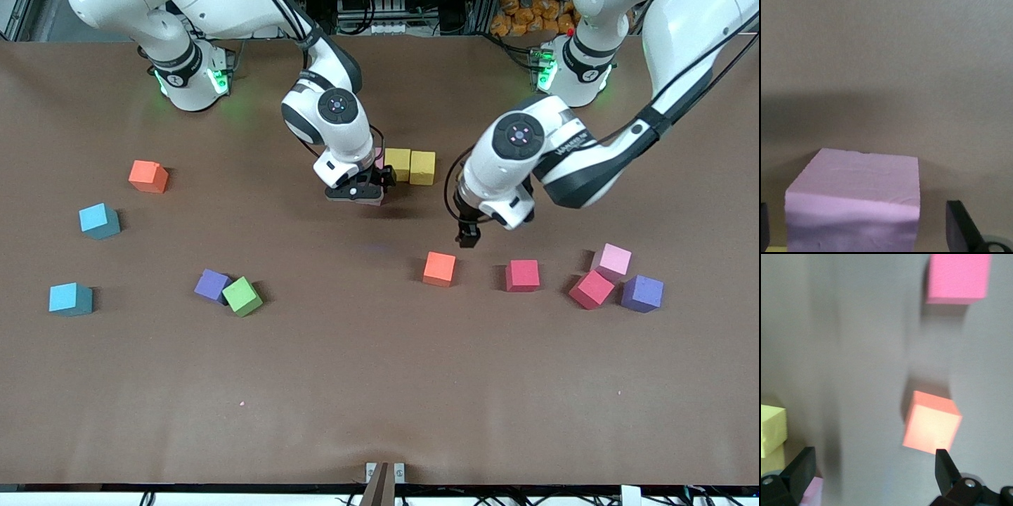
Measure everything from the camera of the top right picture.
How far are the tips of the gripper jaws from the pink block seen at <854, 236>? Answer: 2.7 centimetres
